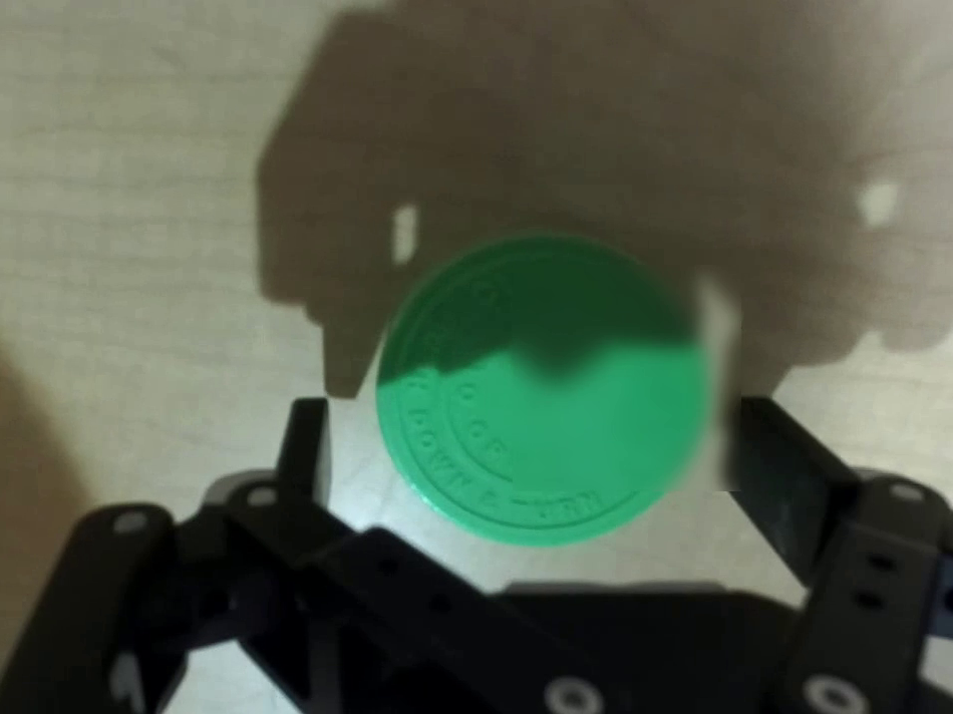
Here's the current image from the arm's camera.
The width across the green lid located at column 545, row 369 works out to 69 millimeters.
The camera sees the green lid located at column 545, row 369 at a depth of 157 millimeters.
